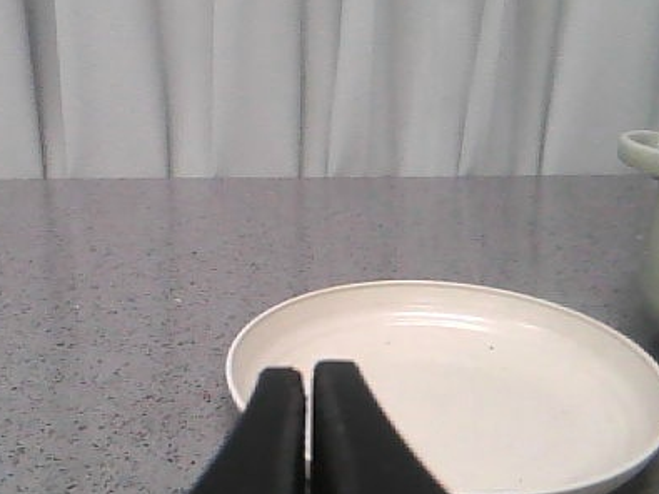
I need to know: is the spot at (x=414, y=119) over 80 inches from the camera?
No
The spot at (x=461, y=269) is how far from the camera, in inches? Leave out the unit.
22.7
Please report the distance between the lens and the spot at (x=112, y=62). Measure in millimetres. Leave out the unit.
758
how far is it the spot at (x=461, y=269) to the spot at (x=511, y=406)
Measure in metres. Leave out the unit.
0.199
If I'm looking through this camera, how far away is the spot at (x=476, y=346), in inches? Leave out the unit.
17.4
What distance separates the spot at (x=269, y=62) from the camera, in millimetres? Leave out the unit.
774
